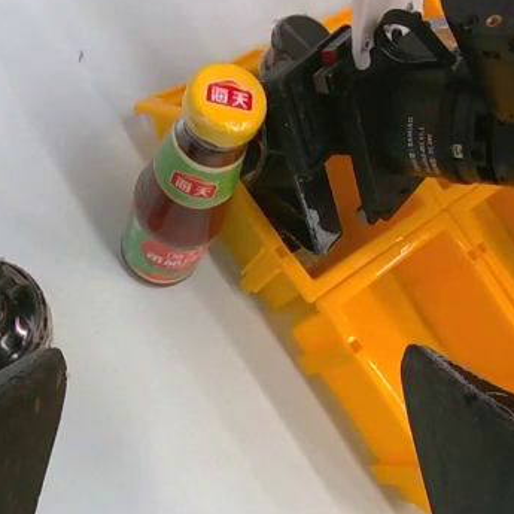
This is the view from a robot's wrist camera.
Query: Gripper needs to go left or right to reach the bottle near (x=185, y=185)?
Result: Left
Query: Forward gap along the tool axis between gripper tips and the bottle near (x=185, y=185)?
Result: Approximately 131mm
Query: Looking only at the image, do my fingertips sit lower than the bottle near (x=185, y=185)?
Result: Yes
